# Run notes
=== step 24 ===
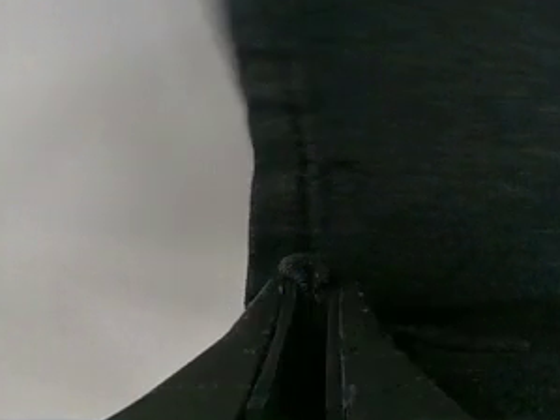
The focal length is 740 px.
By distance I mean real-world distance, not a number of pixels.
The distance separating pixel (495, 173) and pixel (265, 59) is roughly 5.2cm.
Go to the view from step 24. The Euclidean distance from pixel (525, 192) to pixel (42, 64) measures 10.9cm.
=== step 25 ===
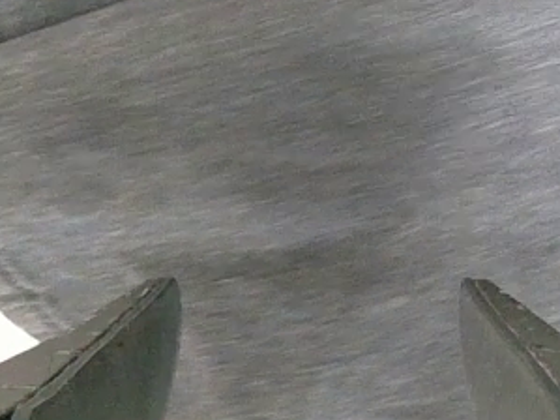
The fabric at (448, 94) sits 14.9cm from the camera.
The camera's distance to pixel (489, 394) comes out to 11.3cm.
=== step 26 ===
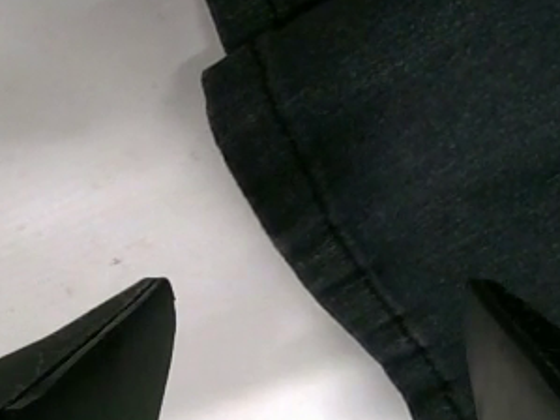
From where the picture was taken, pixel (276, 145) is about 17.5cm away.
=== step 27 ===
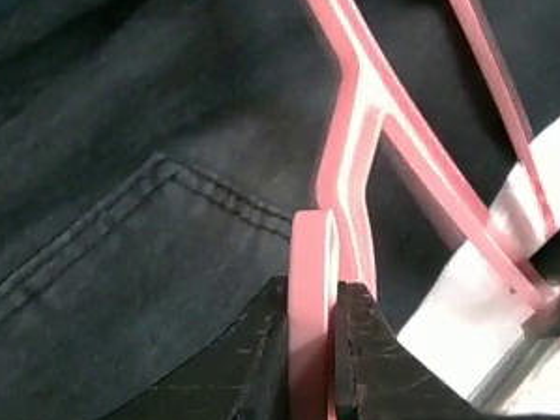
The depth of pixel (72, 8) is 22.6cm.
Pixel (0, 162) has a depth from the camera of 20.4cm.
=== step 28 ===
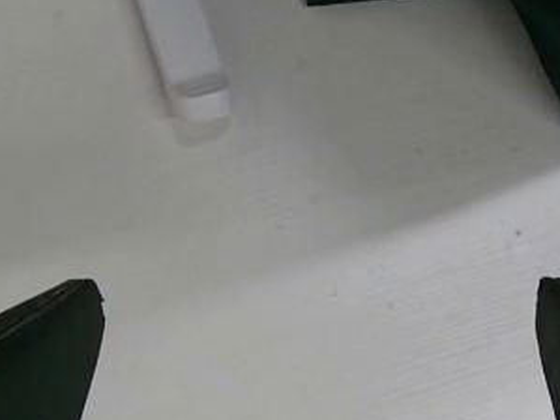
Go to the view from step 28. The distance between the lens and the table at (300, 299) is 39.1cm.
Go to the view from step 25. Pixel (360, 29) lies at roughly 14.5cm from the camera.
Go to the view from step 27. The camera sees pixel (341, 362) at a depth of 10.0cm.
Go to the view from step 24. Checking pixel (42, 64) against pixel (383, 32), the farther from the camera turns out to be pixel (42, 64).
